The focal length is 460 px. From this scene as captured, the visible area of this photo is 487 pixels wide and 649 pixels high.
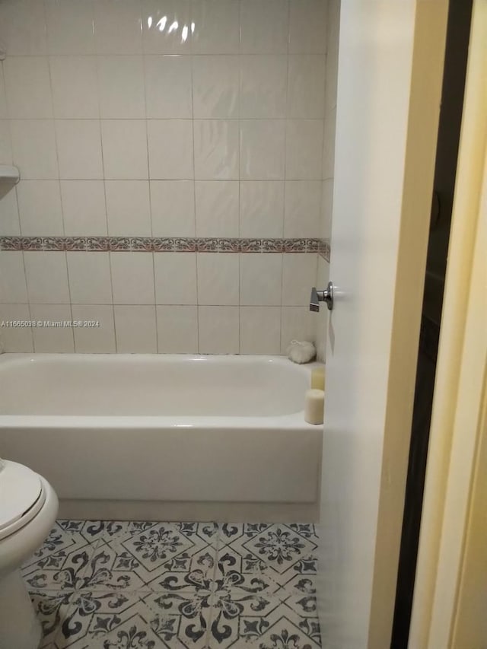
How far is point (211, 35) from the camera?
2.08m

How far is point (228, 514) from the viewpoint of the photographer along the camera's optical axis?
1839 millimetres

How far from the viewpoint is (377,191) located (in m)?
0.66

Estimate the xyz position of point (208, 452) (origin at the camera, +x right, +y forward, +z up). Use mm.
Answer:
(-133, 1754, -490)

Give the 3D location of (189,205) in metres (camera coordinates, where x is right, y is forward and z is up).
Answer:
(-0.27, 2.27, 0.59)

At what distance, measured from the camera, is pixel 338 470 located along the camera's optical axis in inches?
40.0

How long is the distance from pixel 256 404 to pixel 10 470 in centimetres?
129

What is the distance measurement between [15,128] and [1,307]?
0.90m

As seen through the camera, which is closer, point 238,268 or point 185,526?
point 185,526

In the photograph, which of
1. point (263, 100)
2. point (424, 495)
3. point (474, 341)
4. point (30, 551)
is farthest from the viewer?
point (263, 100)

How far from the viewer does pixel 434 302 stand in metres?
0.57

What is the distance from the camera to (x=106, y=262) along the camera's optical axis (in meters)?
2.35

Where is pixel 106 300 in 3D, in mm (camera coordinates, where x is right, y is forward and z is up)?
(-717, 2402, 128)

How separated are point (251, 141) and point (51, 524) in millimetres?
1789

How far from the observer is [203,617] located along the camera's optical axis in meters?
1.42

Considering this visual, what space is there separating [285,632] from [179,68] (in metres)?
2.27

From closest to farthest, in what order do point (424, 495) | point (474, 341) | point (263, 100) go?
point (474, 341) < point (424, 495) < point (263, 100)

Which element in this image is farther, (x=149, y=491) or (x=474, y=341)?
(x=149, y=491)

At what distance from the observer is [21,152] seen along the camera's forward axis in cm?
223

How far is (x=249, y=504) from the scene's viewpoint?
1826 millimetres

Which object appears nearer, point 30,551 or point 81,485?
point 30,551

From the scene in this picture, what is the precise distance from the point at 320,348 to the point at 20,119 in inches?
71.9

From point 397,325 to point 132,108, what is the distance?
2038 mm
